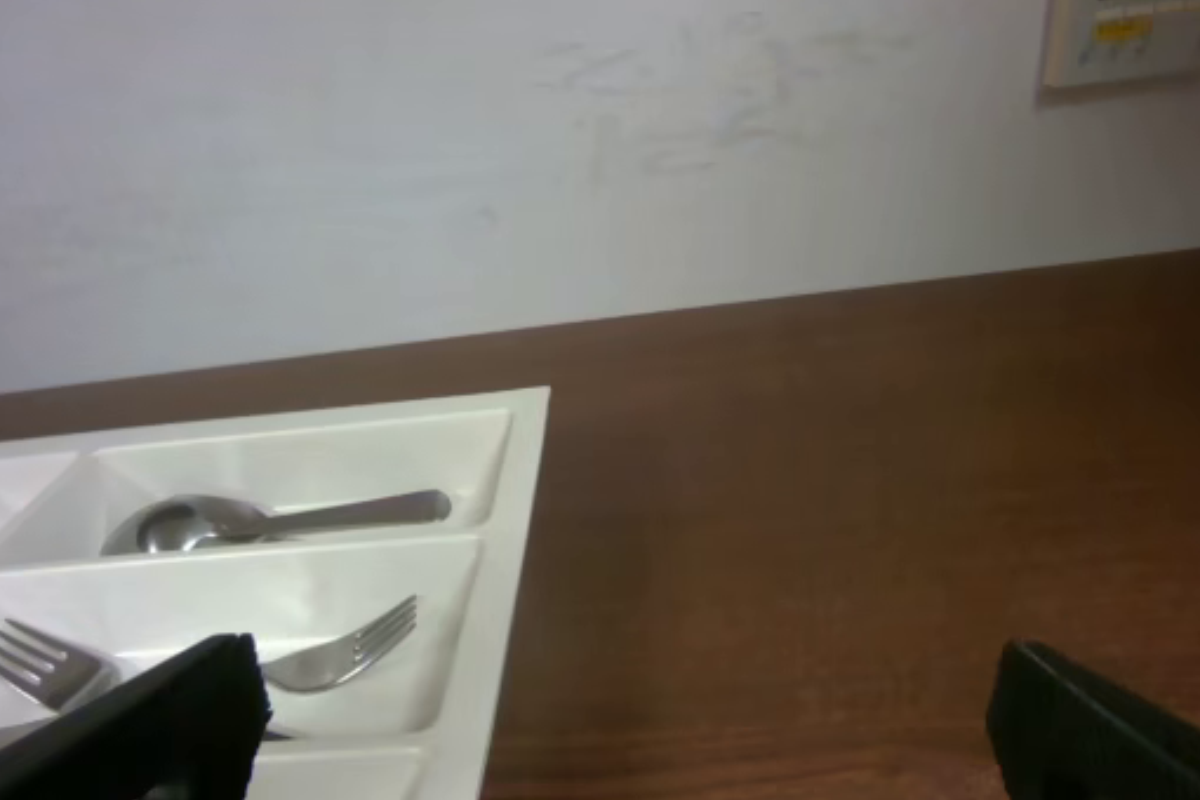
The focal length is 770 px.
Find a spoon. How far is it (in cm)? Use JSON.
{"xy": [189, 523], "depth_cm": 40.1}
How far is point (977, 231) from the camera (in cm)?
60.2
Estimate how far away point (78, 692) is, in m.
0.319
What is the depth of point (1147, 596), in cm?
31.1
